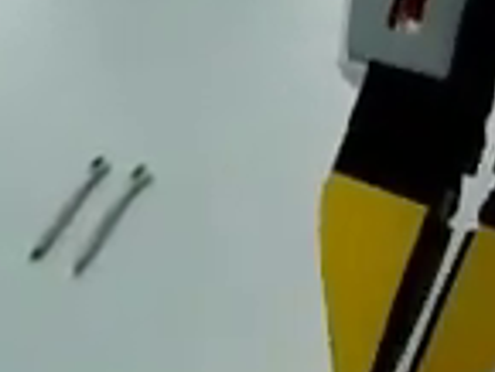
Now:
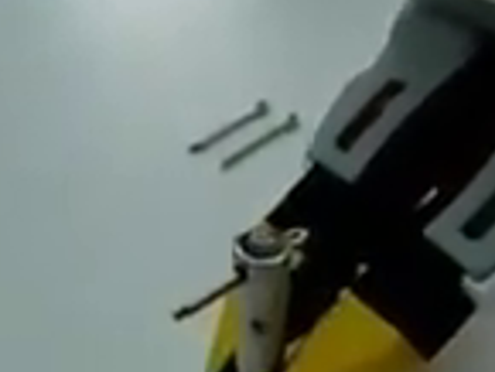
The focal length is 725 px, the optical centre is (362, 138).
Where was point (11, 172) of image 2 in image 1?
out of view
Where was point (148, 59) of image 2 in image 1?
out of view
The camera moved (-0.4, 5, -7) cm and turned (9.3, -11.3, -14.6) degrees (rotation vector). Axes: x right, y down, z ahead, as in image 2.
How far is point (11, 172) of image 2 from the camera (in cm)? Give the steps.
Same point in image 1: out of view, so can't triangulate
Depth ≈ 28.8 cm
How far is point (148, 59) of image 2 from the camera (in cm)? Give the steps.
Same point in image 1: out of view, so can't triangulate
Depth ≈ 38.8 cm
